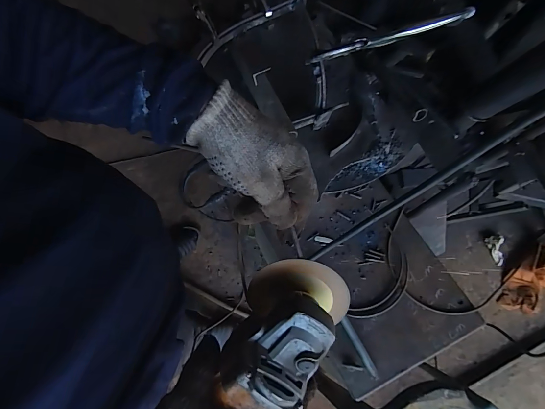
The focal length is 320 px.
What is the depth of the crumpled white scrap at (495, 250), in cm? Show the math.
Edge pixels: (486, 237), (501, 266)
True size ≈ 12.7 cm
Size in pixels = √((501 - 486)² + (266 - 237)²) = 33 px
Depth = focal length · true size / size in pixels = 320 · 12.7 / 33 = 123.2 cm
